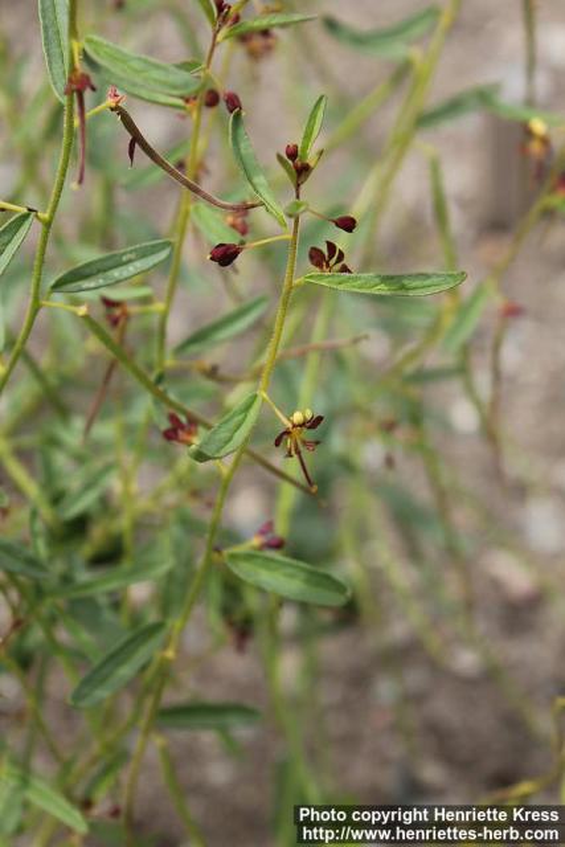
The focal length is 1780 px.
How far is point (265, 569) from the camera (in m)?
0.393
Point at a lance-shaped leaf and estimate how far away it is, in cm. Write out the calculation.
Position in the image: (388, 282)
Opposite edges: (297, 282), (461, 282)
Span in pixels = 461 - 297 = 164 px
True span ≈ 3.1 cm
Distance = focal length * true span / span in pixels = 1780 * 3.1 / 164 = 33.6 cm
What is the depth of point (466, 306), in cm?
49.4
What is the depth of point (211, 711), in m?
0.465
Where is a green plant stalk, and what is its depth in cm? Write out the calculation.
Position in the image: (208, 551)
Opposite edges: (129, 842), (298, 217)
Span in pixels = sqrt((298 - 129)^2 + (842 - 217)^2) = 647 px
True span ≈ 14.8 cm
Distance = focal length * true span / span in pixels = 1780 * 14.8 / 647 = 40.7 cm
